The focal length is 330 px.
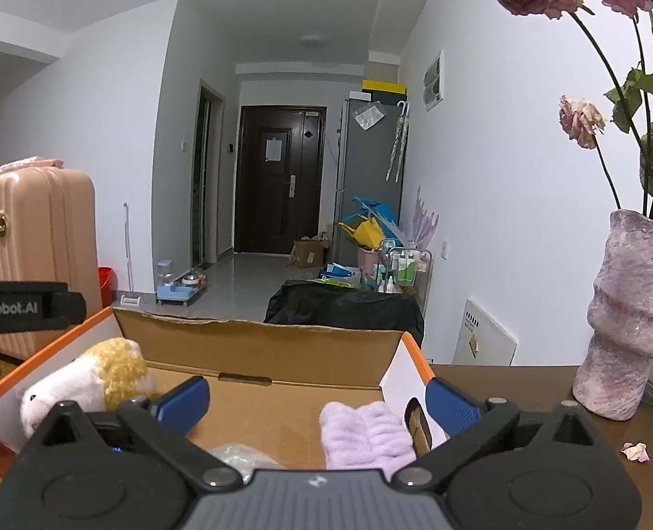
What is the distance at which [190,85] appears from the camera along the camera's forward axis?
2.619 metres

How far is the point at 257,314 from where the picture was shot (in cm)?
250.0

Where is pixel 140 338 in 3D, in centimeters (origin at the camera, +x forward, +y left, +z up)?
(32.3, 20.8, -7.7)

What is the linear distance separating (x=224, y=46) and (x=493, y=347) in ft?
13.257

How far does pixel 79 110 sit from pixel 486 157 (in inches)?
120.79

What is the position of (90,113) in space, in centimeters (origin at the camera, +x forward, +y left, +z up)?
(210.2, 198.6, 136.9)

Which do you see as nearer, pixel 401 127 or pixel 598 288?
pixel 598 288

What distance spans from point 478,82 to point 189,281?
261.9cm

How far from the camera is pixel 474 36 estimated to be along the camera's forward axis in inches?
45.38

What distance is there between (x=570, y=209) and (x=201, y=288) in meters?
2.811

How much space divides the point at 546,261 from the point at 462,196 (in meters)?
0.719

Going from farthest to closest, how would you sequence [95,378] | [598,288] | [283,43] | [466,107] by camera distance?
[283,43] → [466,107] → [598,288] → [95,378]

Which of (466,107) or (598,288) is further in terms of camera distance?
(466,107)

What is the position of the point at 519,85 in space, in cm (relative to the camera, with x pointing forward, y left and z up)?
(86.2, -64.5, 62.5)

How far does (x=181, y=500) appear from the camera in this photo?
0.042 m

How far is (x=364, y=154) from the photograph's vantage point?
8.791ft

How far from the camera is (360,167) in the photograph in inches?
106.38

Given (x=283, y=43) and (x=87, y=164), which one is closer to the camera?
(x=87, y=164)

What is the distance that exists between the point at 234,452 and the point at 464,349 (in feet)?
3.981

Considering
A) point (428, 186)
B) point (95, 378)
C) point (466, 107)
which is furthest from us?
point (428, 186)

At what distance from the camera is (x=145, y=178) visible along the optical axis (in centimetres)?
226.9

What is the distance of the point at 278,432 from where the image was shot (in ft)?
0.848

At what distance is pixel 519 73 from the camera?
0.847 metres
